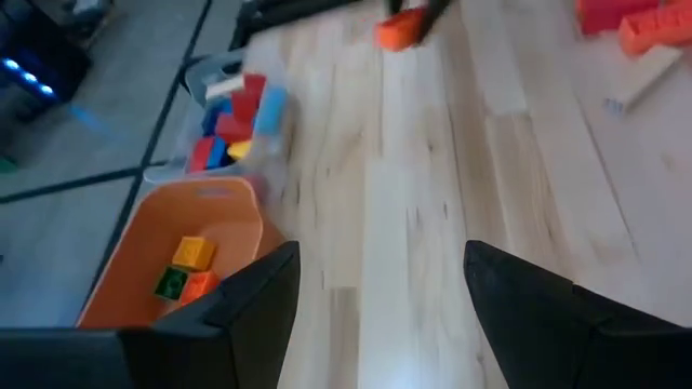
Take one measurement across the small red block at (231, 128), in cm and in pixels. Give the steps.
True span ~ 4.6 cm
Edges: (215, 128), (251, 128)
Apparent span = 251 - 215 = 36 px
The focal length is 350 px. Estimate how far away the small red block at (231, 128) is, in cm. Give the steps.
Distance = focal length * true span / apparent span = 350 * 4.6 / 36 = 44.7 cm
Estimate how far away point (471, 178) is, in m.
0.340
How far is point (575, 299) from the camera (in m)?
0.067
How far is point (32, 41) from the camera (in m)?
2.652
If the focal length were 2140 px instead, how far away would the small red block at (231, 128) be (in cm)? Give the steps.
Distance = focal length * true span / apparent span = 2140 * 4.6 / 36 = 273.4 cm
